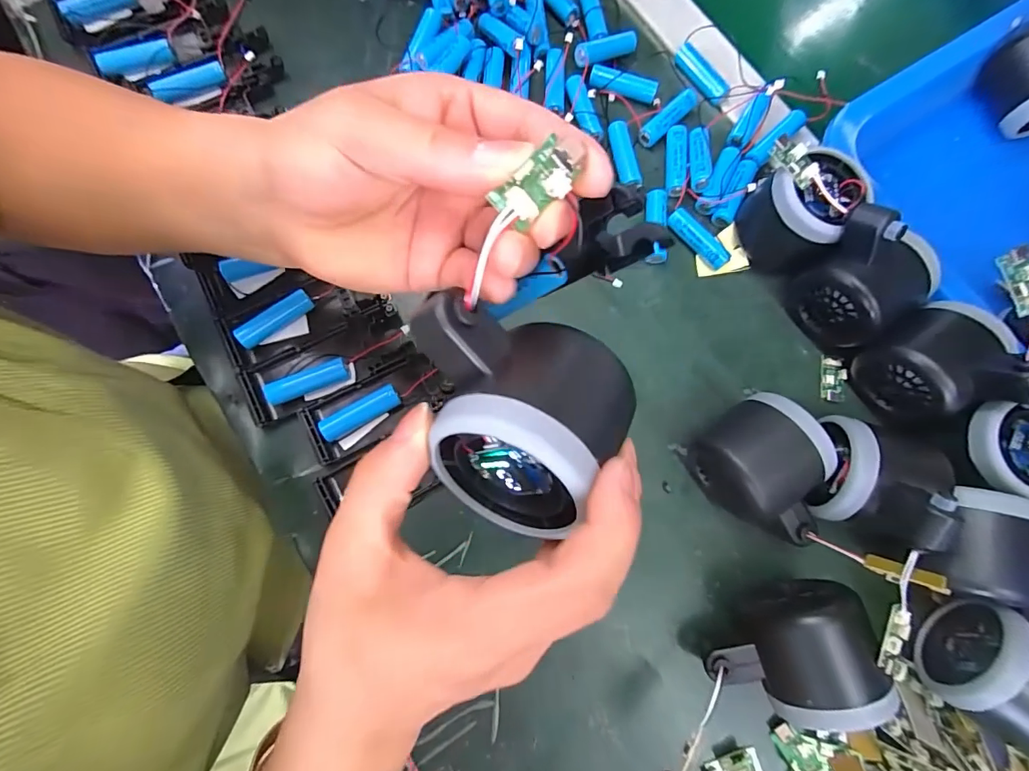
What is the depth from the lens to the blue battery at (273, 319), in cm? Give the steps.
Opposite edges: (237, 342), (309, 297)
Real size across the line of sight ~ 5.4 cm
Size in the image = sqrt((309 - 237)**2 + (342 - 297)**2) = 85 px
Focal length ~ 460 px
Depth = focal length * real size / size in the image = 460 * 5.4 / 85 = 29.2 cm
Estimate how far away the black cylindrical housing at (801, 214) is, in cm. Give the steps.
Opposite edges: (748, 262), (862, 168)
Real size across the line of sight ~ 9.3 cm
Size in the image = sqrt((862 - 748)**2 + (262 - 168)**2) = 148 px
Depth = focal length * real size / size in the image = 460 * 9.3 / 148 = 28.9 cm
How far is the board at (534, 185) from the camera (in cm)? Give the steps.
Opposite edges: (499, 212), (565, 150)
Real size across the line of sight ~ 2.7 cm
Size in the image = sqrt((565 - 499)**2 + (212 - 150)**2) = 91 px
Depth = focal length * real size / size in the image = 460 * 2.7 / 91 = 13.6 cm
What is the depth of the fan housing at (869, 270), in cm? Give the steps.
Opposite edges: (808, 337), (914, 232)
Real size across the line of sight ~ 8.8 cm
Size in the image = sqrt((914 - 808)**2 + (337 - 232)**2) = 149 px
Depth = focal length * real size / size in the image = 460 * 8.8 / 149 = 27.2 cm
